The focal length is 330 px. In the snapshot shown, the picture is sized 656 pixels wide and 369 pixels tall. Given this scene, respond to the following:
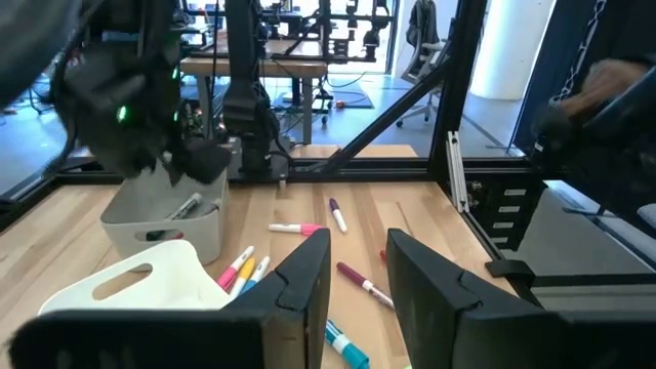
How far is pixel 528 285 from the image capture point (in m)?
0.44

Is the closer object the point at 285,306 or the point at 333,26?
the point at 285,306

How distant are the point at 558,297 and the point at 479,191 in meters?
1.17

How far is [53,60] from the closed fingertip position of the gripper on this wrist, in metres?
0.32

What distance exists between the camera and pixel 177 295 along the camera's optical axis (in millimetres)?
389

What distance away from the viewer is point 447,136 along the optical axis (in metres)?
0.62

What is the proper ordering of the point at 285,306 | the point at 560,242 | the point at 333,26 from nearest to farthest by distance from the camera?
1. the point at 285,306
2. the point at 560,242
3. the point at 333,26

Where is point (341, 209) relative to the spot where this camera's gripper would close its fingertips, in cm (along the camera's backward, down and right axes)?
(-46.7, 1.8, 1.0)

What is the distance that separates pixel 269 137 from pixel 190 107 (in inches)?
79.03

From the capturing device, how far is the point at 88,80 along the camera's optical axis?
287mm

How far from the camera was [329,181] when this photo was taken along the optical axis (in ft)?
2.16

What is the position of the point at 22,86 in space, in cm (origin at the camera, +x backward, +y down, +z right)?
(-26.4, -8.1, -24.7)

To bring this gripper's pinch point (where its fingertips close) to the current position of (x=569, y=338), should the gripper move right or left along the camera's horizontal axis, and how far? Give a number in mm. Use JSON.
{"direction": "right", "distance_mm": 17}

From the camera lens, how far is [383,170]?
0.67m

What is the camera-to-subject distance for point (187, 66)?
1670 millimetres

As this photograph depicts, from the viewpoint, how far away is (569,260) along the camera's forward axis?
168.6cm

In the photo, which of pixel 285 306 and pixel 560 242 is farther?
pixel 560 242

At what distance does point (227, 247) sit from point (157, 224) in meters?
0.11

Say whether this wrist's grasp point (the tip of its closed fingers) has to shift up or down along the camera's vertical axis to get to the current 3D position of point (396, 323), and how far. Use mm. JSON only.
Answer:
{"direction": "down", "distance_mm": 136}

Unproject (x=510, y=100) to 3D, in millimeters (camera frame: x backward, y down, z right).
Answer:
(-3876, -1021, 2123)

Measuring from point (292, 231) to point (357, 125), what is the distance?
2701 millimetres

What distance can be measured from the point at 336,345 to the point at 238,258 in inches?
7.26

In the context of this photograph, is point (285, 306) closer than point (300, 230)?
Yes

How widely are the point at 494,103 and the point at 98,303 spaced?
4.33 m

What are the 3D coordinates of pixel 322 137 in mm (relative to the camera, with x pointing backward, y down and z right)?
(-2814, -423, -67)

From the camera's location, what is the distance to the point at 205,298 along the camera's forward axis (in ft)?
1.25

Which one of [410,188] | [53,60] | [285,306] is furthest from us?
[410,188]
